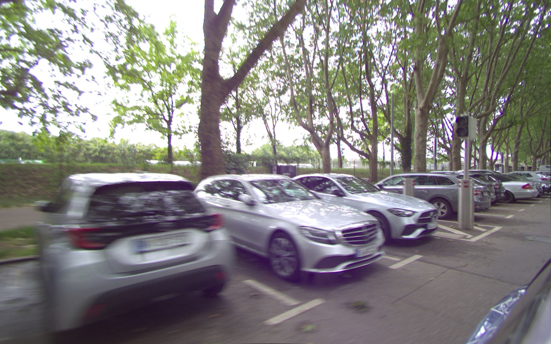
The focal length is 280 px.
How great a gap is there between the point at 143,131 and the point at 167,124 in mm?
3481

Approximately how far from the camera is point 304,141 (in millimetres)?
47488

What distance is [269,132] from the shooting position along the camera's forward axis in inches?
1371

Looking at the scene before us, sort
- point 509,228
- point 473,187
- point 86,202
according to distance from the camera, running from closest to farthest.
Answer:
1. point 86,202
2. point 509,228
3. point 473,187

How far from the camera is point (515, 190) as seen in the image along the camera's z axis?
13.4m

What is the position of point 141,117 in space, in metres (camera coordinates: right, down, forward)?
(-10.24, -3.86, 22.32)

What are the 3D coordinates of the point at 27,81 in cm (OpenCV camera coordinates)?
(-930, -321, 1084)

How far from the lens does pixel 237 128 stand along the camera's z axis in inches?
1095

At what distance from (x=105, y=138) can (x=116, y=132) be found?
46.9 inches

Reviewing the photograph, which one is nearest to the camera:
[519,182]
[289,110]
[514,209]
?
[514,209]

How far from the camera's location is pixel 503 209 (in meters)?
11.0

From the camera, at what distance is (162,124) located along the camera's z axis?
24.9 meters

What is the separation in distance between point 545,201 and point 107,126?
1174 inches

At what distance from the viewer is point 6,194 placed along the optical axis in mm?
12904

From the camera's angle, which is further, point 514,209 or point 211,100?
point 514,209

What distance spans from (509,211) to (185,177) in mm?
12082

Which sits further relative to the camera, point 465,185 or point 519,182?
point 519,182

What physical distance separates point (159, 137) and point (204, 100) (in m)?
20.3

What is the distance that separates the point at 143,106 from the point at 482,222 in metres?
24.6

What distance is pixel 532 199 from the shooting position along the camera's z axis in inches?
569

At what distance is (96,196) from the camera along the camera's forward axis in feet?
8.60

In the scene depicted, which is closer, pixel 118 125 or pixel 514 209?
pixel 514 209

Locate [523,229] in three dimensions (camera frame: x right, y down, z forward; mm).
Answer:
(6348, 1480, 7199)
